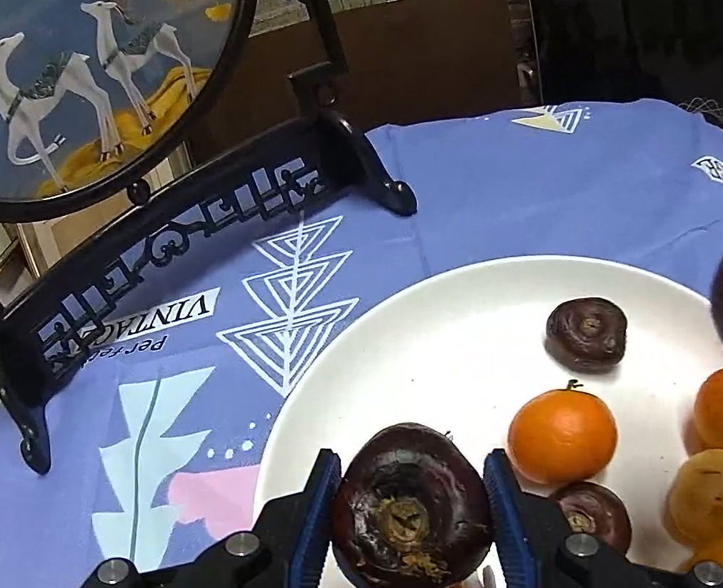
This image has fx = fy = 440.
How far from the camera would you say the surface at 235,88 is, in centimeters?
97.9 cm
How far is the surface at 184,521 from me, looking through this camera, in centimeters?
20.2 cm
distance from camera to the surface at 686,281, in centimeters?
23.2 cm
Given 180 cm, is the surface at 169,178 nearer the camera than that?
yes
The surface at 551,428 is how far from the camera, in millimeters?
146 mm
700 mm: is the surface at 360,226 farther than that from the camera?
no
